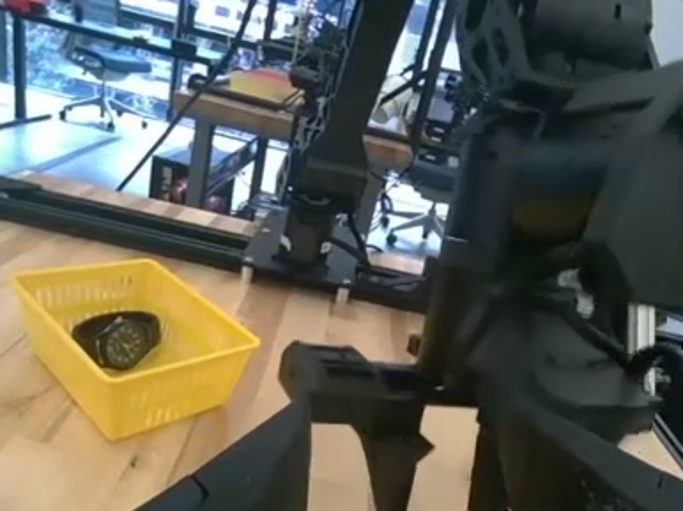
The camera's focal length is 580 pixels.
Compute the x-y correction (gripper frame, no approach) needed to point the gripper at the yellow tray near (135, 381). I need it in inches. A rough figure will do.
6 to the left, 4 down
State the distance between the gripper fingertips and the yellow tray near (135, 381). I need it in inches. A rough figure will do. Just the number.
10
